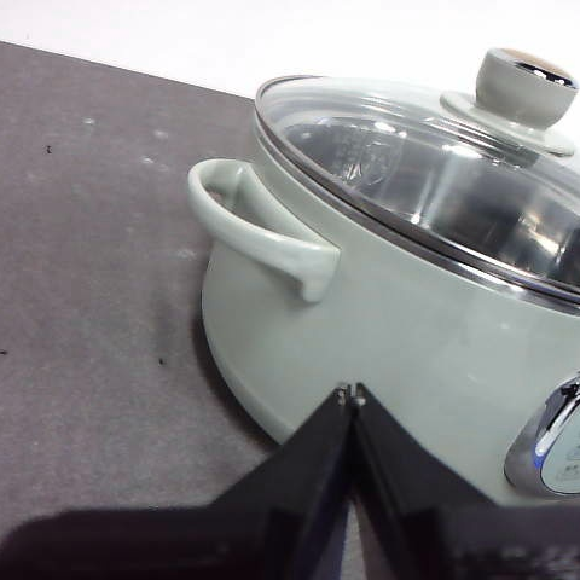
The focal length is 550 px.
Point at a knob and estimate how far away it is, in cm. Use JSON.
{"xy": [520, 87], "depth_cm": 24.0}
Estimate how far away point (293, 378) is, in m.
0.23
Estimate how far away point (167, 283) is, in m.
0.35
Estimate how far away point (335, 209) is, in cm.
19.9
